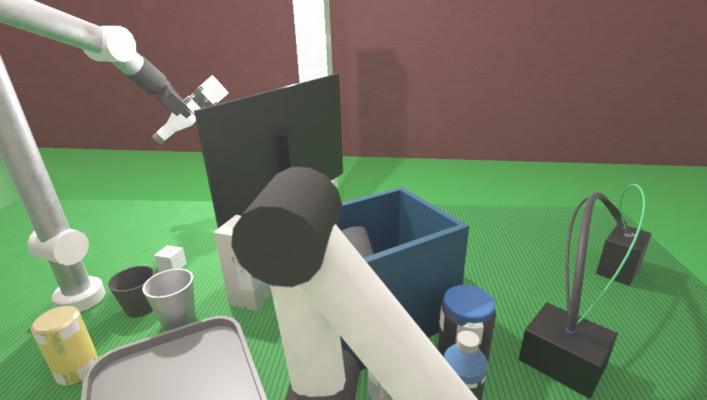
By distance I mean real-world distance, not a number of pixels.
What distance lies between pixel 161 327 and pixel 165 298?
10.6 centimetres

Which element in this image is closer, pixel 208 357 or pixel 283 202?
pixel 283 202

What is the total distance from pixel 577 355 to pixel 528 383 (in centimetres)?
9.4

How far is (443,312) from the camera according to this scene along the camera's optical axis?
0.672m

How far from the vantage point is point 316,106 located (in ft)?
3.661

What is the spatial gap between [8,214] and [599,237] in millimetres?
1763

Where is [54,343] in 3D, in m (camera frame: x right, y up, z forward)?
(-0.476, -0.229, 0.637)

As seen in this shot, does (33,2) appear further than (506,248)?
No

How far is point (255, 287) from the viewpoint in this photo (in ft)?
2.674

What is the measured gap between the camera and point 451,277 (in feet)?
2.368

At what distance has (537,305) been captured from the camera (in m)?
0.828

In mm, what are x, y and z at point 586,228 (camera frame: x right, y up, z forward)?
(389, -48, 668)

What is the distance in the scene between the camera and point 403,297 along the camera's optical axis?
2.215 feet

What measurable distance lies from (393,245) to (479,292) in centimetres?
24.4

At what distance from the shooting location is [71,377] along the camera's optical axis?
26.37 inches

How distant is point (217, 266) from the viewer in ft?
3.234

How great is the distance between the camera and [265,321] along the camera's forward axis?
807mm

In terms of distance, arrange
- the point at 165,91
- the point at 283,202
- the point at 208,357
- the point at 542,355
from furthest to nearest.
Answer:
1. the point at 165,91
2. the point at 208,357
3. the point at 542,355
4. the point at 283,202

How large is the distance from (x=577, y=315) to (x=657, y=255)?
513mm

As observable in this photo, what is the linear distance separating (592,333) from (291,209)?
1.938 feet

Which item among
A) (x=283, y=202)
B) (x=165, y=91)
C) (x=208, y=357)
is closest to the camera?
(x=283, y=202)

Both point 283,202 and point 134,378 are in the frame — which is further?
point 134,378

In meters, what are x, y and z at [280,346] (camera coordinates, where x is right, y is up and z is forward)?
(-0.136, -0.273, 0.746)
